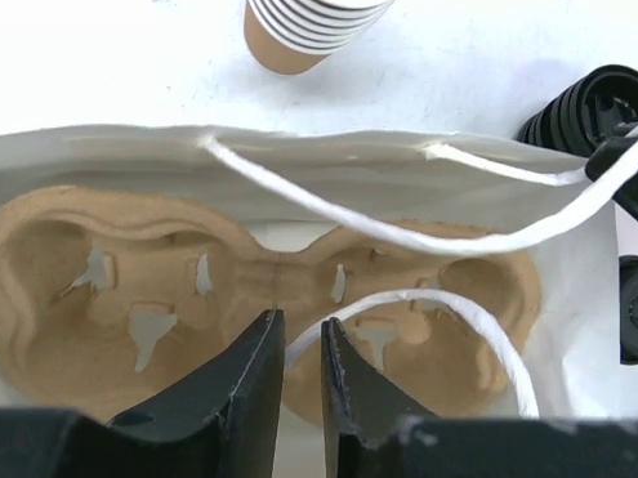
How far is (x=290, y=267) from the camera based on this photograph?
0.630ft

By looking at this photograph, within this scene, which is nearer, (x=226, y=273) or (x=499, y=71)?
(x=226, y=273)

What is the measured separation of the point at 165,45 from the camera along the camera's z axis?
39.2 cm

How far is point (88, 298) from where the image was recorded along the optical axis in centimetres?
22.6

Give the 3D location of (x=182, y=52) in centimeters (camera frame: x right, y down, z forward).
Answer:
(-10.5, -14.3, 39.6)

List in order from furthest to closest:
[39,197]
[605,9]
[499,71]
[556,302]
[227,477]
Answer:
[605,9], [499,71], [556,302], [39,197], [227,477]

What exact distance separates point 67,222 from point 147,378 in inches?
3.03

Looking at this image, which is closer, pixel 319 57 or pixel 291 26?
pixel 291 26

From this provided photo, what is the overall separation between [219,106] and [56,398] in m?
0.263

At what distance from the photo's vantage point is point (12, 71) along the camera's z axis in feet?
1.184

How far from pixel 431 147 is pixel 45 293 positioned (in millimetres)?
155

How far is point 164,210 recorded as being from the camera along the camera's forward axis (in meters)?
0.175

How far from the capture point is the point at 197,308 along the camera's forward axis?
23.9cm

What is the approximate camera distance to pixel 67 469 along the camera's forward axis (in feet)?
0.107

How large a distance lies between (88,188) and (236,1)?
29.2 cm

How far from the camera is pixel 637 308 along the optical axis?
393 millimetres

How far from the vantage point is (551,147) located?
42.4 centimetres

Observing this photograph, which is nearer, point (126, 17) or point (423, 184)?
point (423, 184)

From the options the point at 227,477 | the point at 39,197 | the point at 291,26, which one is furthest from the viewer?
the point at 291,26

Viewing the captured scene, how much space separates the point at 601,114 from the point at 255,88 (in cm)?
28.2

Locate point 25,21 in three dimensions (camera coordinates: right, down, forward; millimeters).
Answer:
(-208, -154, 364)

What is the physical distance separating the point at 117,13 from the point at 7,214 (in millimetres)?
269

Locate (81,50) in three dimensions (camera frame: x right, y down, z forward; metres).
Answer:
(-0.173, -0.137, 0.374)
